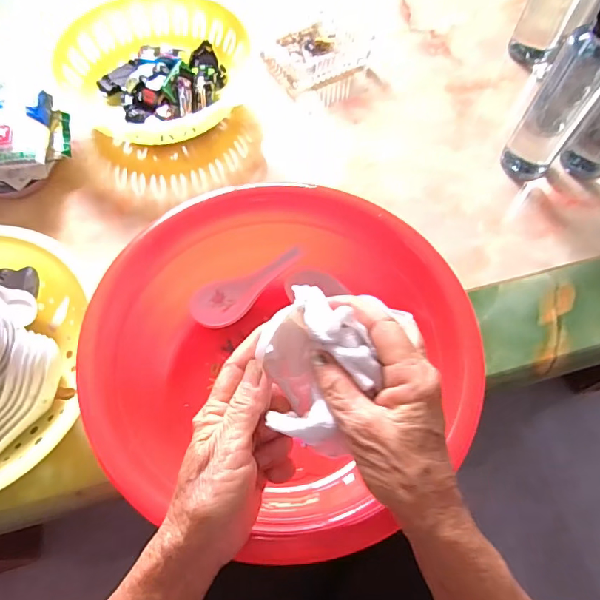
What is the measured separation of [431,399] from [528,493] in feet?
2.485

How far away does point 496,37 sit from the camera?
696 millimetres

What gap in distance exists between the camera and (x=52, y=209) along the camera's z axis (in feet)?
1.701

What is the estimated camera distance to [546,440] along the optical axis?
884mm

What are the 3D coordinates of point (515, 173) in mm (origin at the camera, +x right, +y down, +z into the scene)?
(250, -144, 578)

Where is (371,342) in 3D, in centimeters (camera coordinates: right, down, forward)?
(3.9, 2.6, 26.6)

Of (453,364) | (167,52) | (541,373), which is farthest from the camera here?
(167,52)

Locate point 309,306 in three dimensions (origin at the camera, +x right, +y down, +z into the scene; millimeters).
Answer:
(4, 6, 279)

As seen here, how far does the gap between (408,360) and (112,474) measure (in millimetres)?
213

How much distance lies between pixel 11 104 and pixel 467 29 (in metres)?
0.608

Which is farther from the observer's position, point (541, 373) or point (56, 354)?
point (541, 373)

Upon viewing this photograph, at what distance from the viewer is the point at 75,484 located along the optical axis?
15.14 inches

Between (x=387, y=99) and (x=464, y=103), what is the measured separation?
97 millimetres

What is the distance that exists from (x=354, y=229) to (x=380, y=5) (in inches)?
18.48

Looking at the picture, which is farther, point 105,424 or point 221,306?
point 221,306

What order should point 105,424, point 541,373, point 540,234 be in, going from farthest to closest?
1. point 540,234
2. point 541,373
3. point 105,424

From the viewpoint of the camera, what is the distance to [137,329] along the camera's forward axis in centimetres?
39.5

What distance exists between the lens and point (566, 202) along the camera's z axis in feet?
1.840

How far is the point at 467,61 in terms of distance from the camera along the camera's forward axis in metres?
0.666

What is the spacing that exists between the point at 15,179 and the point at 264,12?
43.0 centimetres

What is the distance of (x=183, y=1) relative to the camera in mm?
607

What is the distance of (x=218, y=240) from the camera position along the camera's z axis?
43.4 cm
